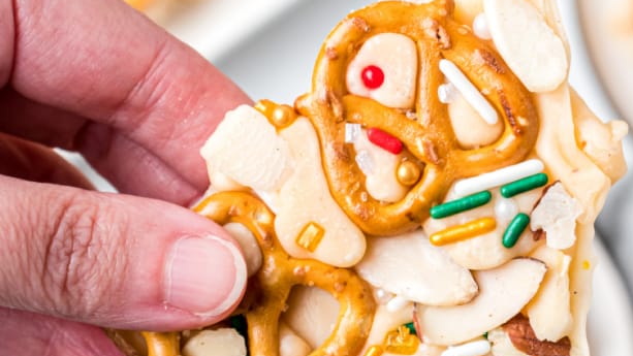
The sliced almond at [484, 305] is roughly 1 cm across.
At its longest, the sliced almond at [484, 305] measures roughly 3 cm.
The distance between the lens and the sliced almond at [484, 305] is 40 cm.
